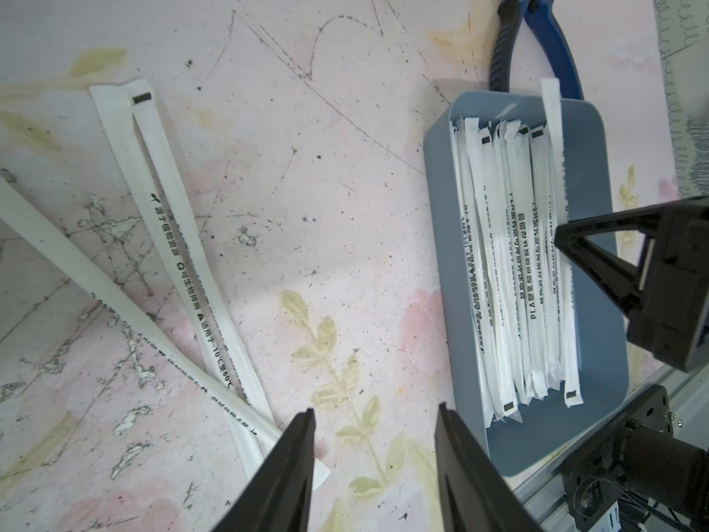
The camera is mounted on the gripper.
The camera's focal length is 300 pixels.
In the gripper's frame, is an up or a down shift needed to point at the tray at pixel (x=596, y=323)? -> Shift down.
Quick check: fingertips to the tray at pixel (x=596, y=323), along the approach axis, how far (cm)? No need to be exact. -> Close to 18 centimetres.
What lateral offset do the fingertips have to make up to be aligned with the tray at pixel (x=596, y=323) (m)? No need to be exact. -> Should be 0.23 metres to the right.
